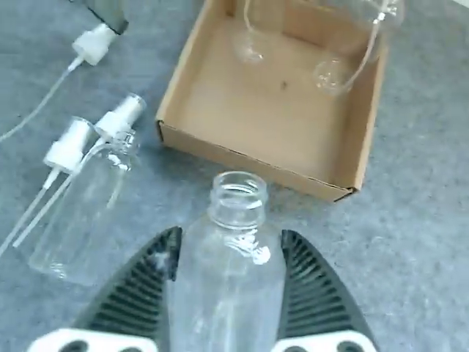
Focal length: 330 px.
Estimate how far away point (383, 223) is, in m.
0.27
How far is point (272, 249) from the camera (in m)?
0.11
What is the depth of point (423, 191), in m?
0.29
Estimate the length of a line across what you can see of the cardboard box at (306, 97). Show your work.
Physical span ~ 15.4 cm
Endpoints: (182, 54), (374, 121)
Span in pixels = sqrt((374 - 182)**2 + (121 - 54)**2) = 203 px
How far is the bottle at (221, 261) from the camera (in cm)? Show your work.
Physical span ~ 3.5 cm
Endpoints: (179, 261), (284, 261)
Span in pixels = 284 - 179 = 105 px
Distance from the camera = focal length * physical span / span in pixels = 330 * 3.5 / 105 = 11.0 cm
